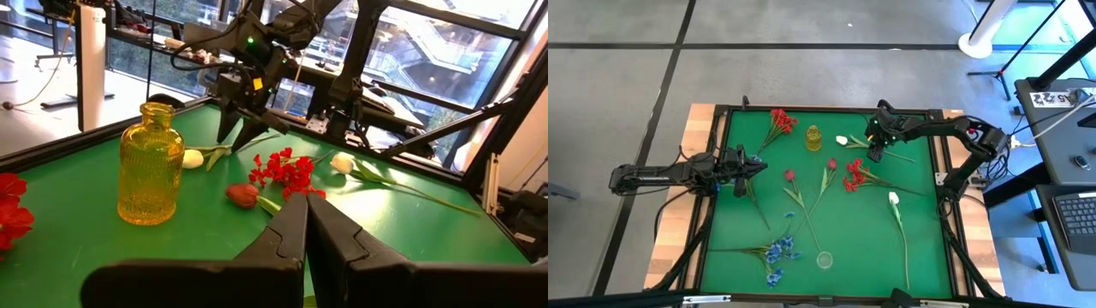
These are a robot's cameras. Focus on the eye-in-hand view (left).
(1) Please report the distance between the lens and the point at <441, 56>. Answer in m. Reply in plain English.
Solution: The point at <441, 56> sits about 3.01 metres away.
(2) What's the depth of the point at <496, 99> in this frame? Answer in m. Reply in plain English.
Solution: It's 2.87 metres away.
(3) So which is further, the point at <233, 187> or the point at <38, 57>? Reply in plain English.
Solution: That would be the point at <38, 57>.
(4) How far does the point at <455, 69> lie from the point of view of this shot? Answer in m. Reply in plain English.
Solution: About 3.02 metres from the camera.
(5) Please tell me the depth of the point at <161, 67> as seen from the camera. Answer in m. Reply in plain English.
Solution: Looks like 3.06 metres.
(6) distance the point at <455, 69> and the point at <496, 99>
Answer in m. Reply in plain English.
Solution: approx 0.50 metres
